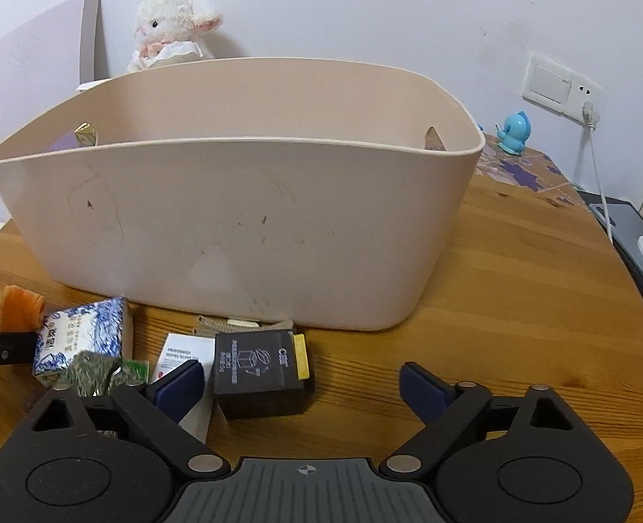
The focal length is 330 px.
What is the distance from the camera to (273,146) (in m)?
0.104

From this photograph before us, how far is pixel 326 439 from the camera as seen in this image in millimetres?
147

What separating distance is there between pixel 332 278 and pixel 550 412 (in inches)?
4.14

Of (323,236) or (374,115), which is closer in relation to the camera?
(323,236)

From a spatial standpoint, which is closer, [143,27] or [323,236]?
[323,236]

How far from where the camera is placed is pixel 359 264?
143mm

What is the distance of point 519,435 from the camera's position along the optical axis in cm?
5.8

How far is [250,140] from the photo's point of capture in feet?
0.336

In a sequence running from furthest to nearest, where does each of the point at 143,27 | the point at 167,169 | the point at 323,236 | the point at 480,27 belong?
the point at 480,27, the point at 143,27, the point at 323,236, the point at 167,169

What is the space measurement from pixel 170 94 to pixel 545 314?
38.2 cm

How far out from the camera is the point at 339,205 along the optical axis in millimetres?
121

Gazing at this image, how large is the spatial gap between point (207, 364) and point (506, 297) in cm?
21.0

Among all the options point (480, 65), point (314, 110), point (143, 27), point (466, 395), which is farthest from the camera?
point (480, 65)

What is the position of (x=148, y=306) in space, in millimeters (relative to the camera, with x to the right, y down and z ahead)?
(-114, 28, 199)

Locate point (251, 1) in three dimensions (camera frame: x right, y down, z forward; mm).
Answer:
(-109, -435, 426)

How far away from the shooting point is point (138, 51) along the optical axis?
1.303 ft

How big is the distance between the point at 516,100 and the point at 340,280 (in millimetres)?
539

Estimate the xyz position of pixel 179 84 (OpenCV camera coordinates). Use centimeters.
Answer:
(-13.3, -17.3, 27.0)

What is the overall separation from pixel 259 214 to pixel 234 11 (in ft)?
1.733

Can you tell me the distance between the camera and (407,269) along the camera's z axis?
5.90 inches

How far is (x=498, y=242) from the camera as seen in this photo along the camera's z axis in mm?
274

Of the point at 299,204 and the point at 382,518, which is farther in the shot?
the point at 299,204

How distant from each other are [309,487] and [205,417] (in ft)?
0.378
